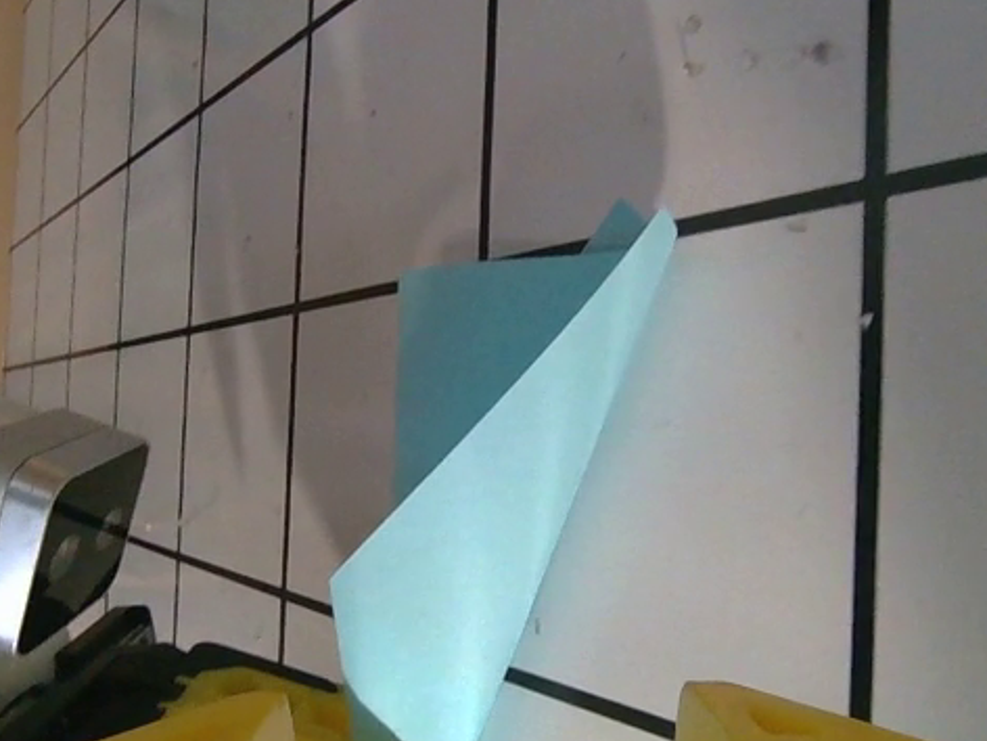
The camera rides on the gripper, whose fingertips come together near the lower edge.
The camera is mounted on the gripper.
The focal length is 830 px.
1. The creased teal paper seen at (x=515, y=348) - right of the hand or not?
Yes
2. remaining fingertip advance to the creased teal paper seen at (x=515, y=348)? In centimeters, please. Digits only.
12
